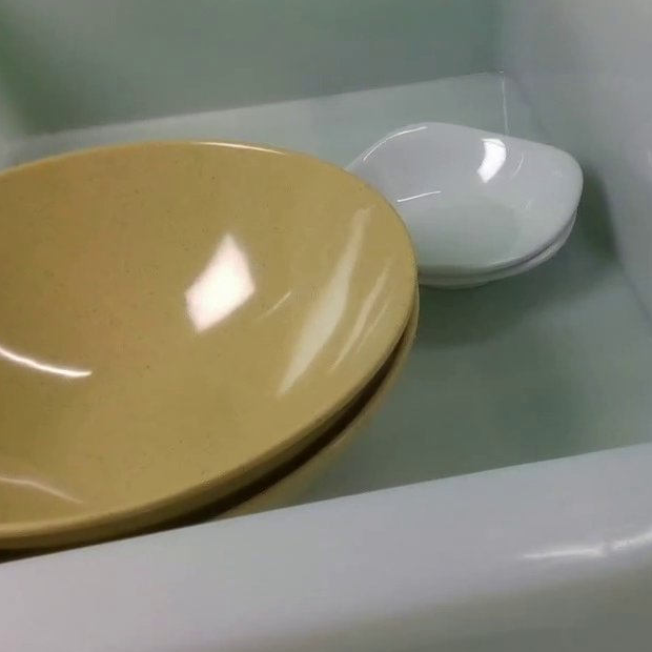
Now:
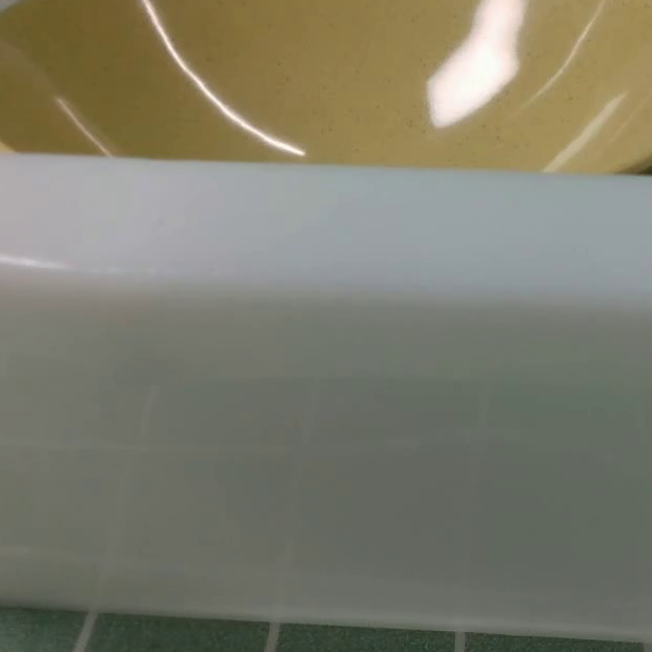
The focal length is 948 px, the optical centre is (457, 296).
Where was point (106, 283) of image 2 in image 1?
out of view
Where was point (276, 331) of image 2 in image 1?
out of view
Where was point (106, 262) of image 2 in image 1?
out of view
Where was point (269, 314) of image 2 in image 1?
out of view
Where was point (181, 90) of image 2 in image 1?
out of view
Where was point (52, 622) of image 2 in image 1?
out of view
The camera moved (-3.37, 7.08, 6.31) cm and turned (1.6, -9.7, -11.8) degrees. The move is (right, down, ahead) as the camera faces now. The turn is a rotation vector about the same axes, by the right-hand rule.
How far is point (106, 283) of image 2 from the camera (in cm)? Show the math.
In image 1: out of view, so can't triangulate
Depth ≈ 14.2 cm
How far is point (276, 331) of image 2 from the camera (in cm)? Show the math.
In image 1: out of view, so can't triangulate
Depth ≈ 14.6 cm
